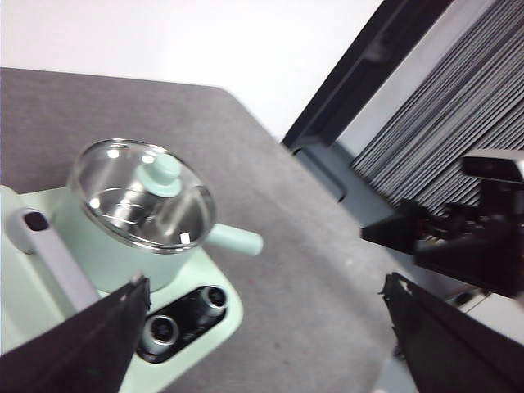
- In a horizontally flipped copy of this image, which side of the lid would the handle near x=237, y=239 be on, right or left?
= left
- Which horizontal direction in the image must a gripper holding the handle go to deliver it to the lid, left or right?
= left
